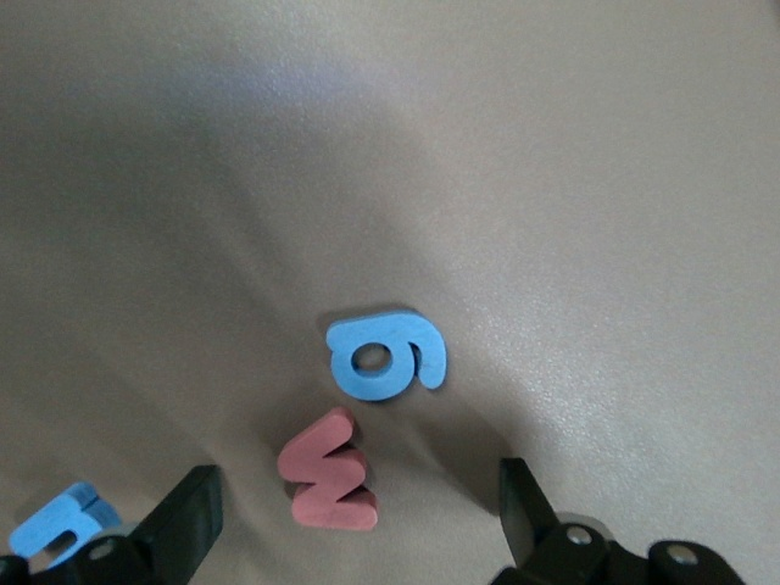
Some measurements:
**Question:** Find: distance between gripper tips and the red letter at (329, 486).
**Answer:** 28 millimeters

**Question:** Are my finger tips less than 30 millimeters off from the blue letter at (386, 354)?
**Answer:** Nope

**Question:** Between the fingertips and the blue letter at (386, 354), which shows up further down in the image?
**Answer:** The fingertips

